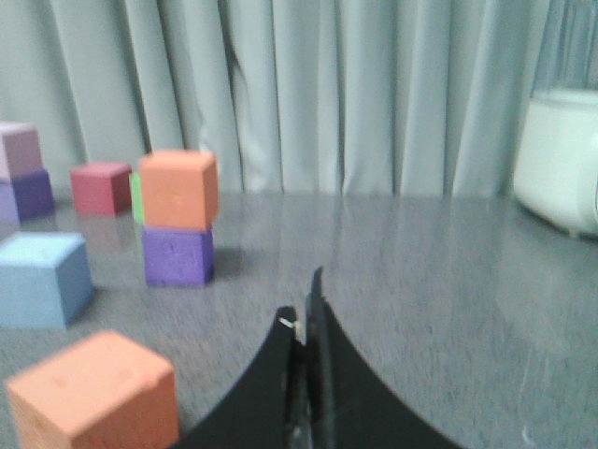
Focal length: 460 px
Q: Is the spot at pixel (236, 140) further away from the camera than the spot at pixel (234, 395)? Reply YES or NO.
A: YES
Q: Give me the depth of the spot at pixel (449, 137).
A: about 77.7 cm
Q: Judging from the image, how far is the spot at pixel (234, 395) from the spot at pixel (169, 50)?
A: about 75.0 cm
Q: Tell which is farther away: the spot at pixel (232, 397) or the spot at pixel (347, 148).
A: the spot at pixel (347, 148)
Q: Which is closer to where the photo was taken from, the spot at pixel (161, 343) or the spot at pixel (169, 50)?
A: the spot at pixel (161, 343)
